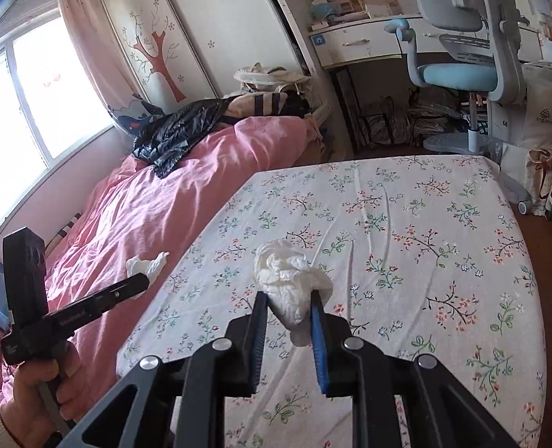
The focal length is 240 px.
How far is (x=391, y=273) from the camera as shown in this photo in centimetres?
22.7

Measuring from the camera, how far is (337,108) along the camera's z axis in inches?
46.44

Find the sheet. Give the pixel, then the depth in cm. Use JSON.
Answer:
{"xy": [424, 221], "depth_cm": 26.0}

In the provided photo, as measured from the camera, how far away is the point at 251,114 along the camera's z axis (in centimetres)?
80.7

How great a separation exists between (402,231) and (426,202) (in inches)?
2.61

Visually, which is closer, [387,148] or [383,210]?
[383,210]

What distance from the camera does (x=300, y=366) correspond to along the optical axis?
0.188 m

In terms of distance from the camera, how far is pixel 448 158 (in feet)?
1.066

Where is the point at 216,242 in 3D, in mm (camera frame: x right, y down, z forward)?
(-102, 31, 400)

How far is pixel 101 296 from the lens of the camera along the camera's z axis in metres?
0.161

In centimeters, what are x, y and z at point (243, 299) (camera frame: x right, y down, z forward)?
(-4.0, 9.1, 28.1)

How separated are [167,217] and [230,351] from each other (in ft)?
1.452

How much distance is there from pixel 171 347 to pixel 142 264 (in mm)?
120

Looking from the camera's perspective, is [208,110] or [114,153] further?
[114,153]

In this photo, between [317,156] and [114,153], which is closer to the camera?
[317,156]

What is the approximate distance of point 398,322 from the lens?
183 millimetres

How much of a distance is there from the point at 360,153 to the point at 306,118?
627 mm

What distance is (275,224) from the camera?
377 mm
